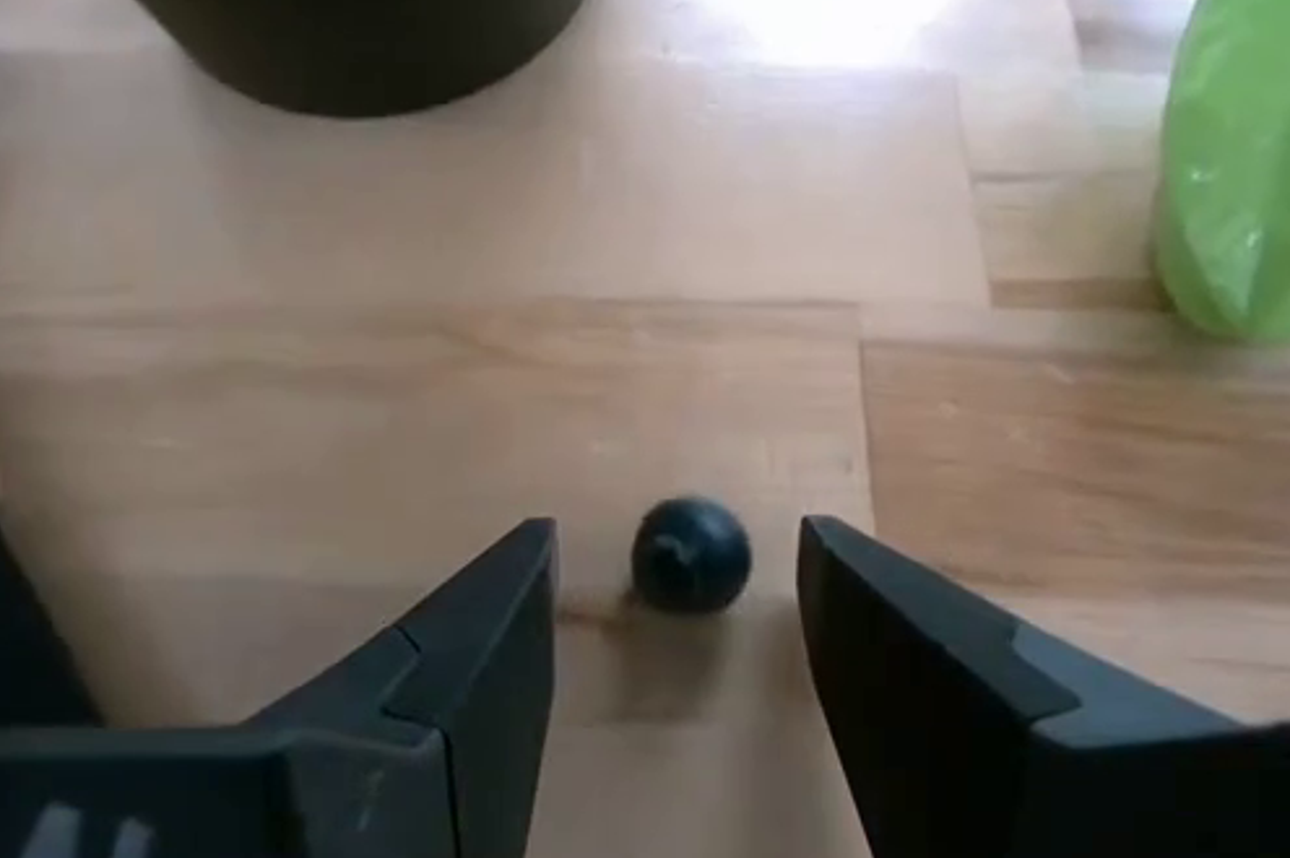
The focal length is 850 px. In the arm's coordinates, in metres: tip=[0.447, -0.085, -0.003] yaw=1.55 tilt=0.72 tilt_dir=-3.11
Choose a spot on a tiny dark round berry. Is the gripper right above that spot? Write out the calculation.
Tiny dark round berry: pixel (687, 552)
Spot straight below the gripper: (690, 550)
Offset right in the picture ≈ 0.000 m
Offset up in the picture ≈ -0.002 m
Picture right, in the arm's axes = (cos(yaw), sin(yaw)) = (cos(1.55), sin(1.55)) = (0.021, 1.000)
Picture up, in the arm's axes = (-sin(yaw), cos(yaw)) = (-1.000, 0.021)
Move = offset right × picture right + offset up × picture up = 0.000 × (0.021, 1.000) + (-0.002) × (-1.000, 0.021) = (0.002, 0.000) m
Target = tip + move = (0.447, -0.085) + (0.002, 0.000) = (0.449, -0.085) m
Length of the move = √(0.002² + 0.000²) = 0.002 m
Lined up (within 0.02 m)? 0.002 < 0.02, so yes
